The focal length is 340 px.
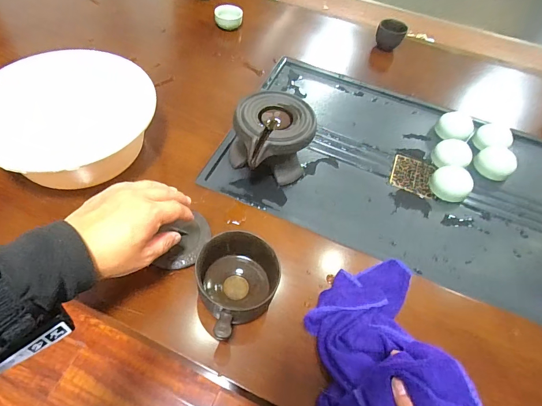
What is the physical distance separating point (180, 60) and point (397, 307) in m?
0.55

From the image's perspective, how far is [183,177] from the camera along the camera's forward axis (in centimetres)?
48.5

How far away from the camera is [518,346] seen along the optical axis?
41.7 centimetres

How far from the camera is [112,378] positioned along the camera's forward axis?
0.91 meters

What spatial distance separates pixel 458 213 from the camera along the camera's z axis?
538 millimetres

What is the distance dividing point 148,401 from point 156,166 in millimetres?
735

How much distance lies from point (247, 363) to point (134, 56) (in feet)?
1.86

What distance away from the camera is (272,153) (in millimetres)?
450

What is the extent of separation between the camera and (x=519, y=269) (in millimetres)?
488

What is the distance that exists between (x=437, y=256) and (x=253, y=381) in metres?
0.29

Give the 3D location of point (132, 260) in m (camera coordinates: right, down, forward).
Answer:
(-0.130, 0.054, 0.308)

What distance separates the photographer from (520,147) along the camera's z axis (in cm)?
69.2

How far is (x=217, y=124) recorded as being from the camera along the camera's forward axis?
1.817 ft

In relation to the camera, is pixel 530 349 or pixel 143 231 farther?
pixel 530 349

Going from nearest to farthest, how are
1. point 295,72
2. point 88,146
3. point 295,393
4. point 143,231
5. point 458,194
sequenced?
point 143,231
point 295,393
point 88,146
point 458,194
point 295,72

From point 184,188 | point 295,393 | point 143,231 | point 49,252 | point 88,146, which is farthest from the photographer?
point 184,188

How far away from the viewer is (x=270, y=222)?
18.48 inches

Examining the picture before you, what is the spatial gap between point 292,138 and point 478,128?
0.37 metres

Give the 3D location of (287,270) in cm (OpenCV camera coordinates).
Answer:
(1.8, 8.4, 43.1)

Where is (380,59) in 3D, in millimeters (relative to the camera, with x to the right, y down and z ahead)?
(231, -307, 757)

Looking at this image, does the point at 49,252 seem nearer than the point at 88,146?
Yes

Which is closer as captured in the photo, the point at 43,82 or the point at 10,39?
the point at 43,82

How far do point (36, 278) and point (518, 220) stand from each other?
619 millimetres
